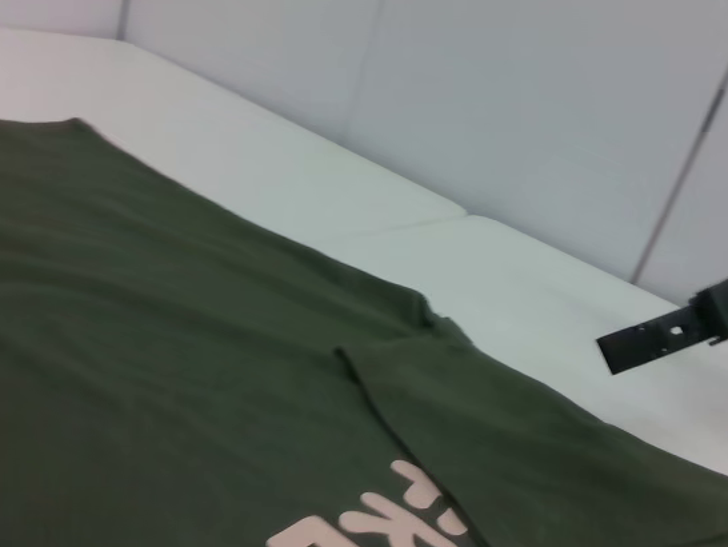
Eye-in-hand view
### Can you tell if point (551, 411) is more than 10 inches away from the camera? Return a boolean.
true

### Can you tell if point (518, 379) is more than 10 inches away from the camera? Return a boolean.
true

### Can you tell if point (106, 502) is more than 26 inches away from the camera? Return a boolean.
false

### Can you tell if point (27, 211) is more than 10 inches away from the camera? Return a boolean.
true

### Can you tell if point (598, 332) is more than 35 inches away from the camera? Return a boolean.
false

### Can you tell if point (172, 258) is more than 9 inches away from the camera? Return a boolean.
true

